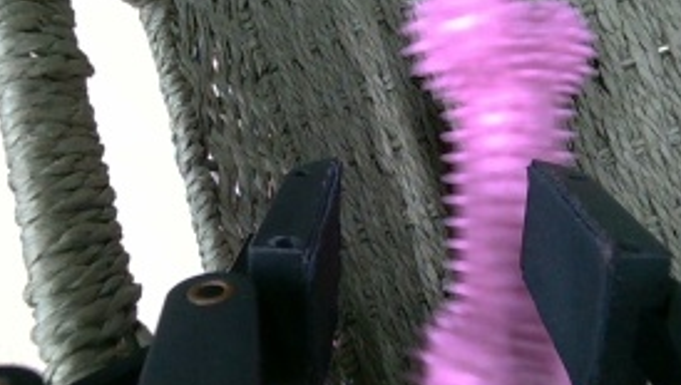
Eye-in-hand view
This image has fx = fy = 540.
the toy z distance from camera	14 cm.
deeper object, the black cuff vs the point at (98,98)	Black cuff not visible.
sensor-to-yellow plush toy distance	Can't see any yellow plush toy.
